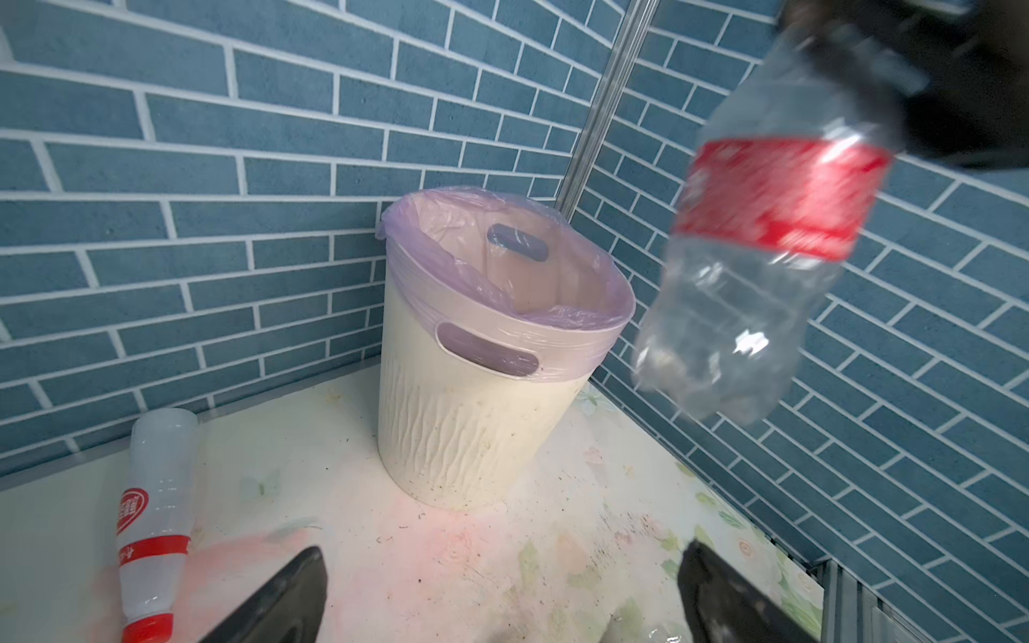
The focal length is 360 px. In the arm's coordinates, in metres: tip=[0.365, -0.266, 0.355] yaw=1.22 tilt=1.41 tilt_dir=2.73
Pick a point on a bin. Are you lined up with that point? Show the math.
Bin: pixel (472, 435)
Where the gripper would land, going straight down: below the image
Offset right in the image ≈ 0.031 m
Offset up in the image ≈ 0.195 m
Image right, in the arm's axes = (cos(yaw), sin(yaw)) = (cos(1.22), sin(1.22)) = (0.344, 0.939)
Image up, in the arm's axes = (-sin(yaw), cos(yaw)) = (-0.939, 0.344)
Move = offset right × image right + offset up × image up = 0.031 × (0.344, 0.939) + 0.195 × (-0.939, 0.344) = (-0.172, 0.096) m
Target = tip + move = (0.365, -0.266) + (-0.172, 0.096) = (0.193, -0.170) m
Distance to move = √((-0.172)² + 0.096²) = 0.197 m
Lined up (within 0.02 m)? 0.197 ≥ 0.02, so no
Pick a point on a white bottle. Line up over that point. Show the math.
White bottle: pixel (154, 513)
Where the gripper would land, going straight down: below the image
Offset right in the image ≈ -0.240 m
Offset up in the image ≈ 0.136 m
Image right, in the arm's axes = (cos(yaw), sin(yaw)) = (cos(1.22), sin(1.22)) = (0.344, 0.939)
Image up, in the arm's axes = (-sin(yaw), cos(yaw)) = (-0.939, 0.344)
Move = offset right × image right + offset up × image up = -0.240 × (0.344, 0.939) + 0.136 × (-0.939, 0.344) = (-0.210, -0.179) m
Target = tip + move = (0.365, -0.266) + (-0.210, -0.179) = (0.155, -0.445) m
Distance to move = √((-0.210)² + (-0.179)²) = 0.276 m
Already lined up (within 0.02 m)? 0.276 ≥ 0.02, so no
